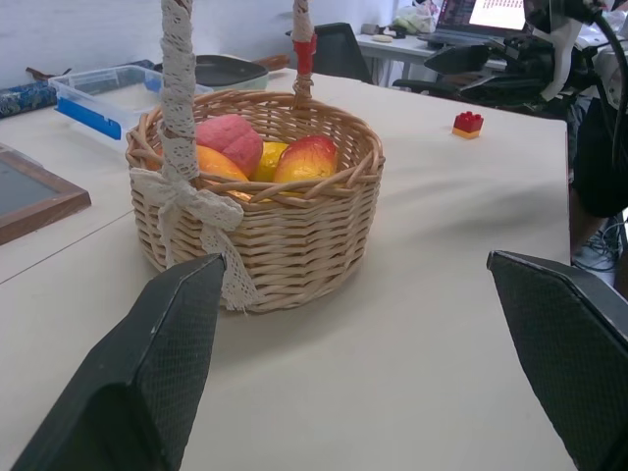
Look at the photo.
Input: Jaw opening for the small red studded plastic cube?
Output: 1.6 inches
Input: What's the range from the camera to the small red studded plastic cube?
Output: 24.0 inches
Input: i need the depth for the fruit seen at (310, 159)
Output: 11.2 inches
